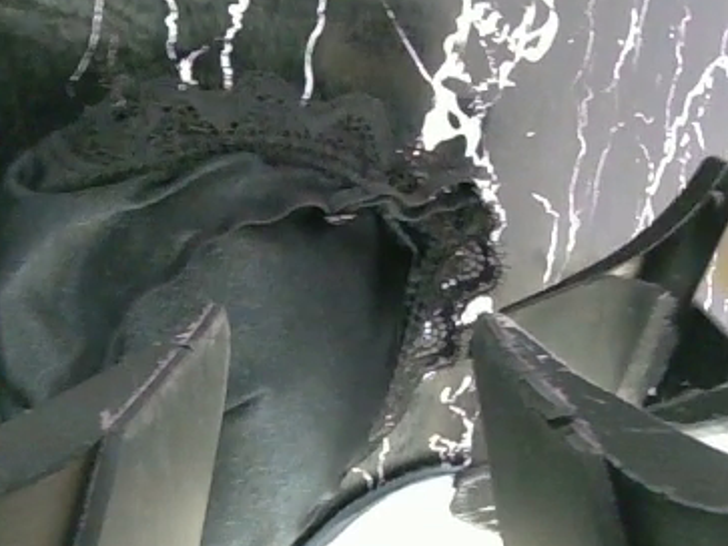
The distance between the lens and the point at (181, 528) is 113 millimetres.
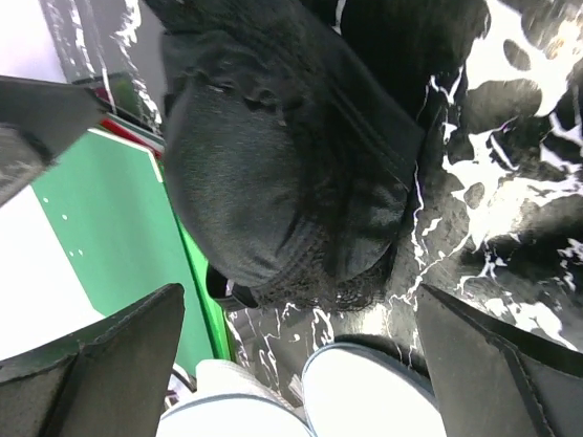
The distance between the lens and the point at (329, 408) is 255 millimetres.
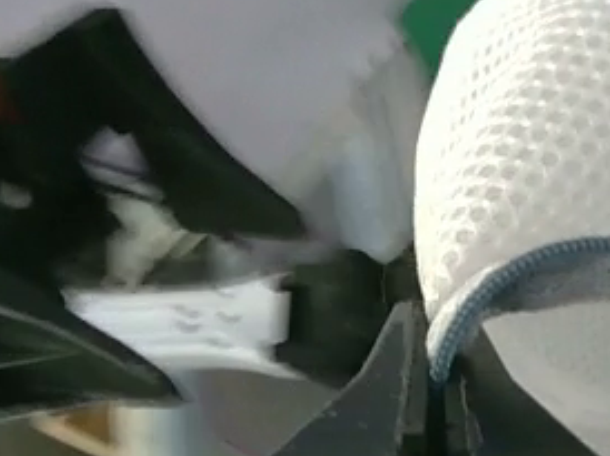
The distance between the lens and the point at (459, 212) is 123 millimetres.
